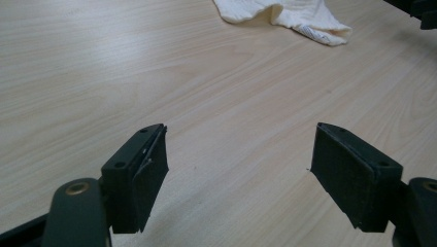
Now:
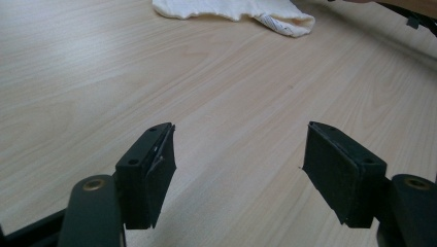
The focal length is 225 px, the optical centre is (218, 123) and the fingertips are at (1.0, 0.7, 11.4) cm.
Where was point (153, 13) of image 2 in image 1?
[210, 14]
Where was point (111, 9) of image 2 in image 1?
[168, 9]
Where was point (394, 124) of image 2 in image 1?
[432, 137]
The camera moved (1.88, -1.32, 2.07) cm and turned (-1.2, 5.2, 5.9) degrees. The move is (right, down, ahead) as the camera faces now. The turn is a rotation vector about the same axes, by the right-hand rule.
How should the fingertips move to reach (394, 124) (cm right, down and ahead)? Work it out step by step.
Same point in image 1: (432, 137)
Lens distortion: small
With the camera's turn undone = (432, 137) rotated by (1.2, -5.2, -5.9) degrees = (396, 112)
Parallax in y = 112 − 124 = -12 px
Pixels from centre = 112 − 123 = -11 px
Depth = (focal length × move down − pixels from centre × move ahead) / parallax = (225 × (-1.32) − (-11) × 2.07) / (-12) = (-297 − (-22.77)) / (-12) = -274.23 / (-12) = 22.9 cm
Right of the camera ≈ 18.1 cm
Down from the camera ≈ 0.0 cm
Offset = (right, down, depth) − fingertips = (18.1, 0.0, 22.9) − (1.0, 0.7, 11.4) = (17.1, -0.7, 11.5) cm
If I closed now, would that point be between the fingertips? no
